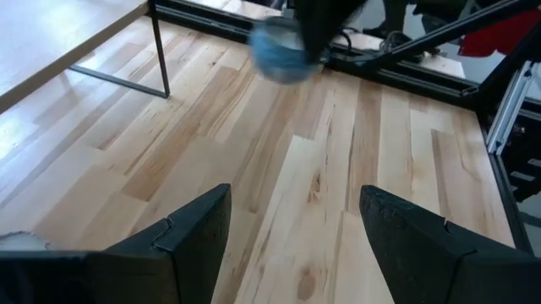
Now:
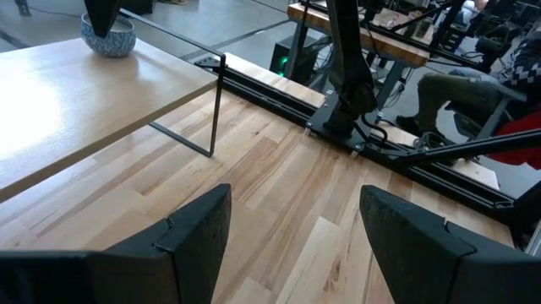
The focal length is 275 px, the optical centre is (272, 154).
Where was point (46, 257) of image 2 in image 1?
on the gripper
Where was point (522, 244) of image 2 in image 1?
[488, 125]
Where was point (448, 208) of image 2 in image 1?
[419, 104]
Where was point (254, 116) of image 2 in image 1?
[207, 47]
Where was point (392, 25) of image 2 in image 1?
out of view
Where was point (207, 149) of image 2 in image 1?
[162, 90]
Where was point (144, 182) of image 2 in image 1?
[100, 136]
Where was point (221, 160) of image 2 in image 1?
[180, 99]
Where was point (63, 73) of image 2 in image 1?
out of view
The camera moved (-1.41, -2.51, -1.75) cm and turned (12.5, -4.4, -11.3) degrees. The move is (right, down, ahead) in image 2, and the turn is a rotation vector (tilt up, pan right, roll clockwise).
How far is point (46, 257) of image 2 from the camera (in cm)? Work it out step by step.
Same point in image 1: it moves with the camera, so can't triangulate
Estimated depth ≈ 3.5 cm
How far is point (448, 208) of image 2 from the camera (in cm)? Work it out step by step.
Same point in image 1: (419, 104)
Lens distortion: small
Corrected for the turn = (419, 104) rotated by (-12.5, 4.4, 11.3) degrees = (448, 196)
Parallax in y = 196 − 208 = -12 px
Pixels from centre = 196 − 154 = 42 px
Depth = (focal length × move down − pixels from centre × move ahead) / parallax = (275 × (-2.51) − 42 × (-1.75)) / (-12) = (-690.25 − (-73.5)) / (-12) = -616.75 / (-12) = 51.4 cm
